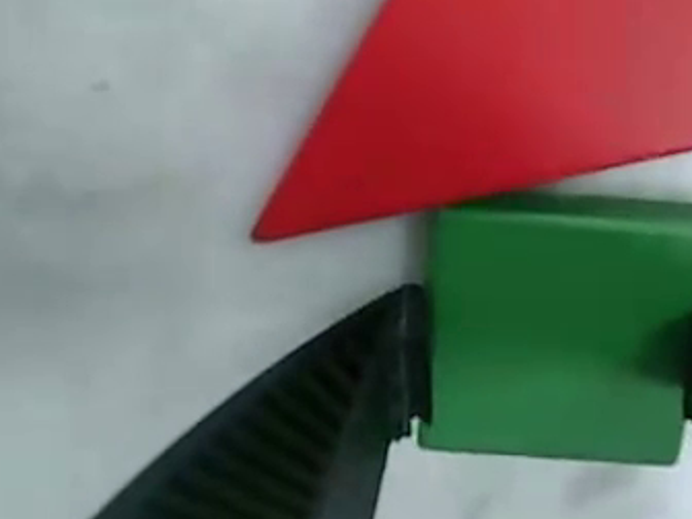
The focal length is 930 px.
| width across the glossy green square | 3.3 cm |
| distance between the smooth red triangle at x=606, y=7 and the glossy green square at x=569, y=318 | 3.9 cm |
